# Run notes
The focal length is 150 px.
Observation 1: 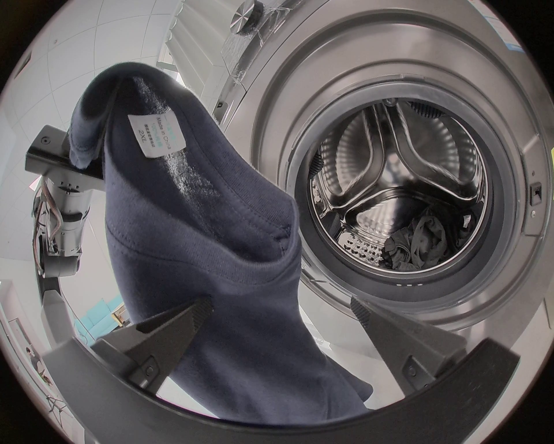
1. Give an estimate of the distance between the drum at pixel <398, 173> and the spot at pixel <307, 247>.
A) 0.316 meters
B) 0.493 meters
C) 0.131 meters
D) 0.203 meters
A)
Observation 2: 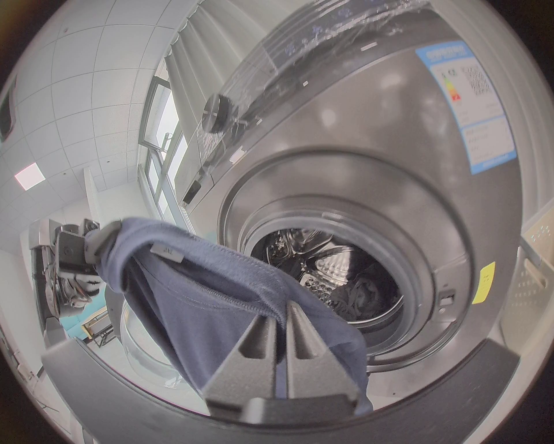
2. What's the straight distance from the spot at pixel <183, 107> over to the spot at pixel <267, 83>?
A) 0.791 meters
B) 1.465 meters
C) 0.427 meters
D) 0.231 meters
B)
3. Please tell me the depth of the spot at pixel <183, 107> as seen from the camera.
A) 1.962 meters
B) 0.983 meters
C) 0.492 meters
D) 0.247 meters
B)
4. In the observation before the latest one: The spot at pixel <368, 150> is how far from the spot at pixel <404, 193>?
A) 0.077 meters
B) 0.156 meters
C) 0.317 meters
B)
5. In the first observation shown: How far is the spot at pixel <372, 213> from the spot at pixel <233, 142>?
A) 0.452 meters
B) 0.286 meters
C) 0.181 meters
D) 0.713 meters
A)
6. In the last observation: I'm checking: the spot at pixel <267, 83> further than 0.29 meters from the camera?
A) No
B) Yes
A)
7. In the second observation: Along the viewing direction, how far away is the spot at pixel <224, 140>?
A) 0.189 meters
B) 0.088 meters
A)
